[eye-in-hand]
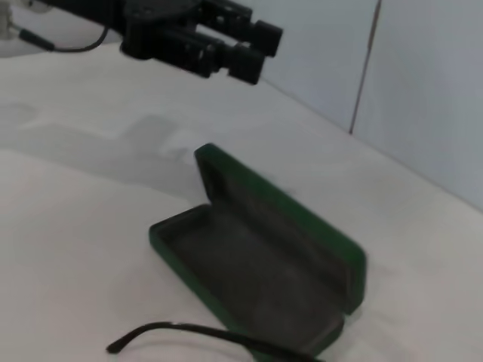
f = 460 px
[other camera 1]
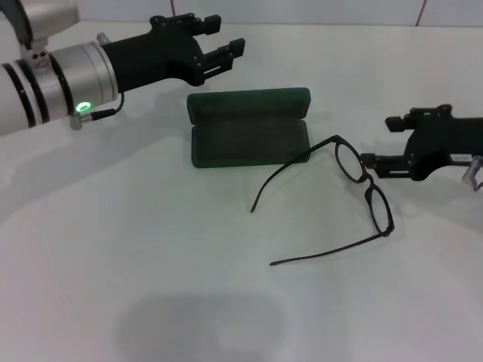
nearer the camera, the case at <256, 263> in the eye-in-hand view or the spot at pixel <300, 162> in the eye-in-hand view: the case at <256, 263> in the eye-in-hand view
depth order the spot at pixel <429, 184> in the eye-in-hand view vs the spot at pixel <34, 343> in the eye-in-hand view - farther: the spot at pixel <429, 184> in the eye-in-hand view
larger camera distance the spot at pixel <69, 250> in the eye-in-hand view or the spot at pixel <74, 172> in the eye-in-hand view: the spot at pixel <74, 172> in the eye-in-hand view
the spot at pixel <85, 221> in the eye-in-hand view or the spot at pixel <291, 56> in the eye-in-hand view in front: the spot at pixel <85, 221> in the eye-in-hand view
